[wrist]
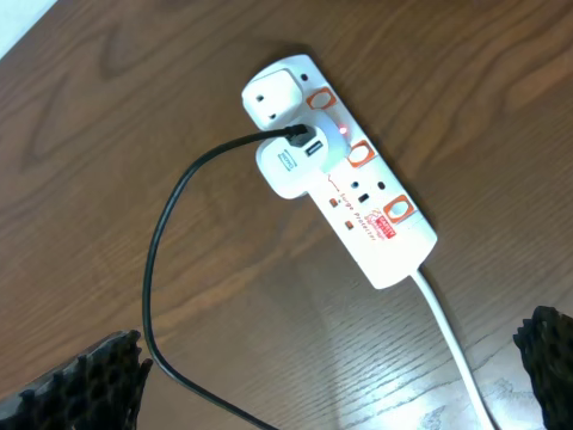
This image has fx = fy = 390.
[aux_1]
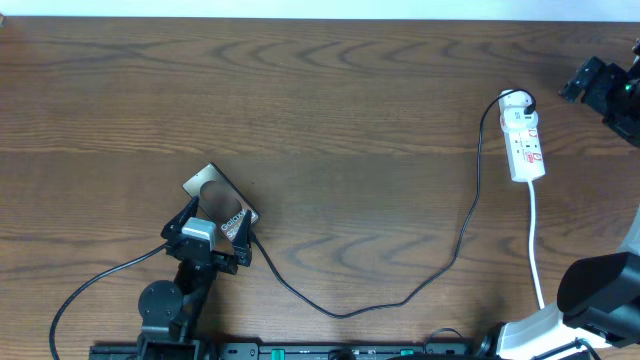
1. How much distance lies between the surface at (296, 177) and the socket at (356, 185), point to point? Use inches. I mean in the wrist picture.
Straight line: 2.0 inches.
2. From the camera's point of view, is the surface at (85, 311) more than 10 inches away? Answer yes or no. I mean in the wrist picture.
Yes
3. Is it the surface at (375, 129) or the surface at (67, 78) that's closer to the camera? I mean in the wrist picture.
Looks like the surface at (375, 129).
